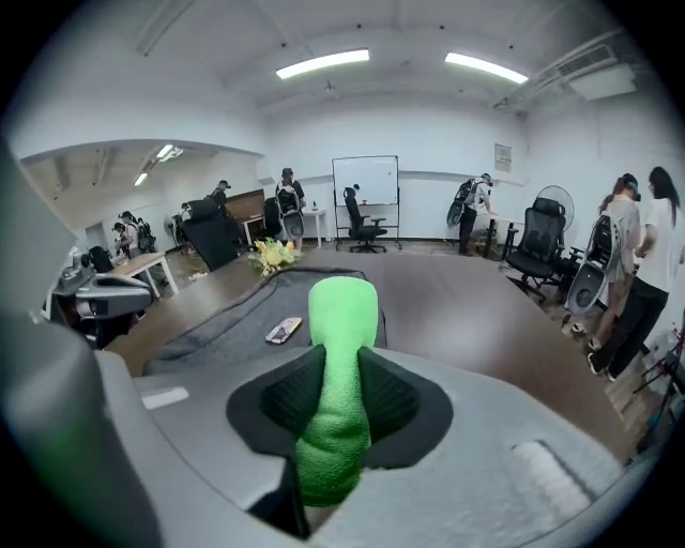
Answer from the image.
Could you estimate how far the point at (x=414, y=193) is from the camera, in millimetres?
2828 mm.
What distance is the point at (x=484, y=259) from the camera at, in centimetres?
Its depth is about 55.7 cm.
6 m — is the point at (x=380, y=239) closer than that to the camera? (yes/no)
yes
